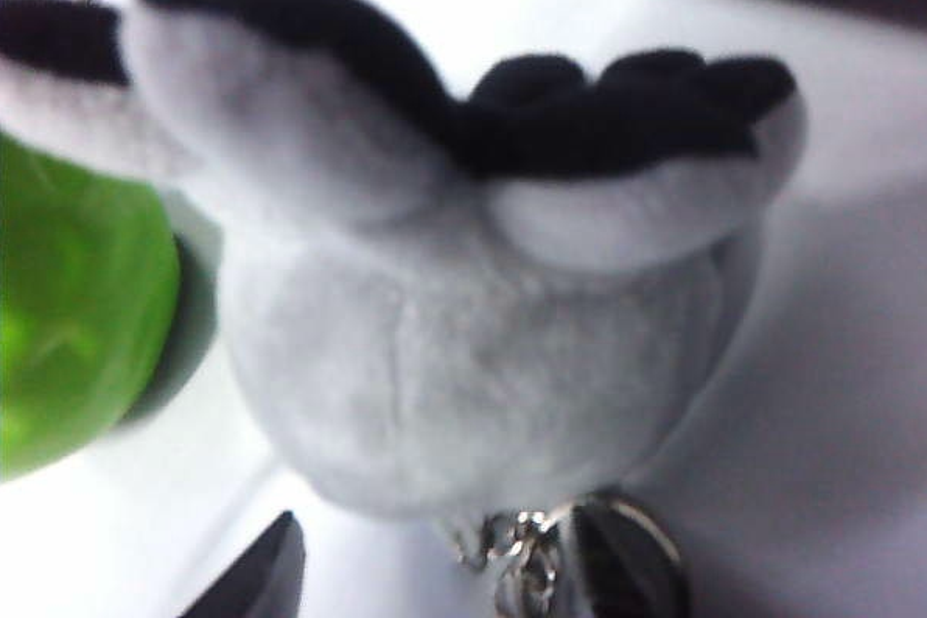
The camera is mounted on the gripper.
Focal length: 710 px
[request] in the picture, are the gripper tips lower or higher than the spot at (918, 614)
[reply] Higher
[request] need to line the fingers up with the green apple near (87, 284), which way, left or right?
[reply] Left
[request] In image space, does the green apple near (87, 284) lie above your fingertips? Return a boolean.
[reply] True
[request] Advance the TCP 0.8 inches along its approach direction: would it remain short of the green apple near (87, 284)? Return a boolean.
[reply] True
